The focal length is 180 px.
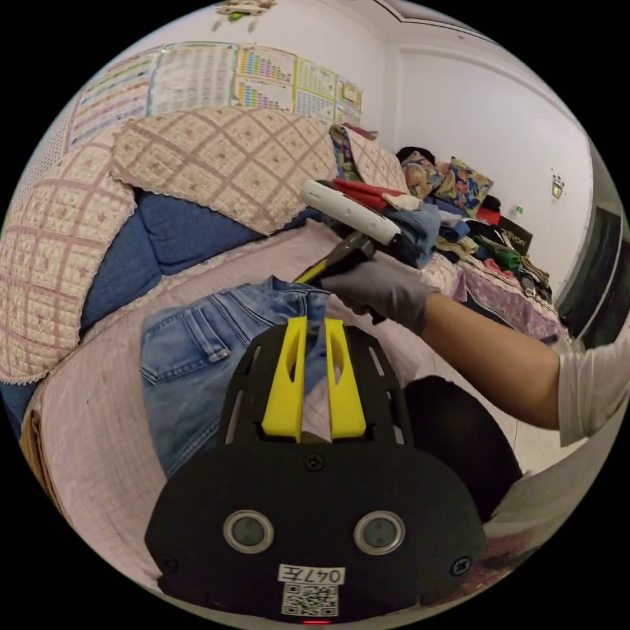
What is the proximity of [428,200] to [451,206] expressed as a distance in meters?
0.356

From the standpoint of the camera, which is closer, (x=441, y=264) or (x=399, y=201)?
(x=399, y=201)

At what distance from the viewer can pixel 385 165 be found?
5.034 feet

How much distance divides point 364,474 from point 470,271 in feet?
5.189

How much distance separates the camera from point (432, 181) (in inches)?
72.21

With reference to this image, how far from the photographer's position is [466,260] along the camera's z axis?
1125 millimetres

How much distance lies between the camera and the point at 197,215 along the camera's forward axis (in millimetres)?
627

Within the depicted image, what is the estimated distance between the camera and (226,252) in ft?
2.716

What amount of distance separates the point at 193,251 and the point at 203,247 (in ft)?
0.162

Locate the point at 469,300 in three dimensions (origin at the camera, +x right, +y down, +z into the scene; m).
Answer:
(1.223, -0.159, 1.169)

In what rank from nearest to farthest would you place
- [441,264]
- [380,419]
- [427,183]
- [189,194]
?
1. [380,419]
2. [189,194]
3. [441,264]
4. [427,183]

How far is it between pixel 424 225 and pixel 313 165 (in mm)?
826

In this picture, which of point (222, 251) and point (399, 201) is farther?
point (222, 251)

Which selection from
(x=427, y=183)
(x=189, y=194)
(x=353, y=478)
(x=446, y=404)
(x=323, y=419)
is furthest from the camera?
(x=427, y=183)

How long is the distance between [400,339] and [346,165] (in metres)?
1.652

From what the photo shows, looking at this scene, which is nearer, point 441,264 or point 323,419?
point 323,419

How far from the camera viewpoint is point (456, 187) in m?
1.731

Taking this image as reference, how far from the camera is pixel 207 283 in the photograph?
2.064 ft

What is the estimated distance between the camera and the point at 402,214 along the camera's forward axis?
0.663m

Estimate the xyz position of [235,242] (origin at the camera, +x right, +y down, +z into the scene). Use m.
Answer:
(-0.407, -0.389, 0.827)

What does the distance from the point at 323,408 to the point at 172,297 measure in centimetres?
64.6

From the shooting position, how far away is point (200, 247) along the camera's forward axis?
710mm

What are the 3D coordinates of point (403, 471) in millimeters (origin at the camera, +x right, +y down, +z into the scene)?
(27, 48, 43)
